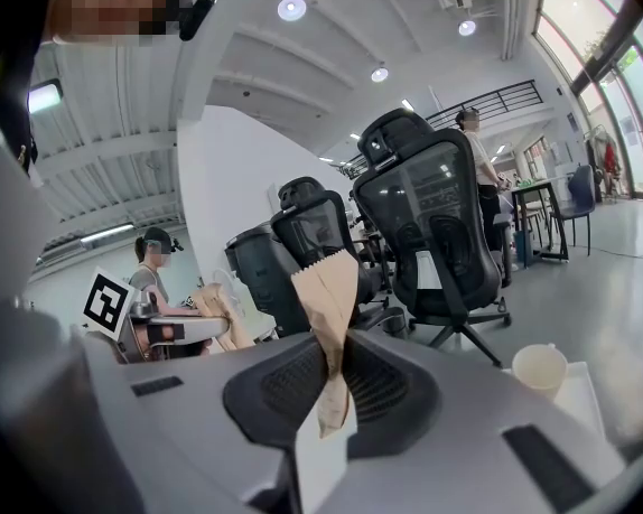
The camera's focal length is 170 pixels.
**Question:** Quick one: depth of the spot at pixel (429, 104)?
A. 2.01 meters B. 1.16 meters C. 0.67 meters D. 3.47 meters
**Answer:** D

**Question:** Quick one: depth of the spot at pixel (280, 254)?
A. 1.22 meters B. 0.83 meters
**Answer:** A

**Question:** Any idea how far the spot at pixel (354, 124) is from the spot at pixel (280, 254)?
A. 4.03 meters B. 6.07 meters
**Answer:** B

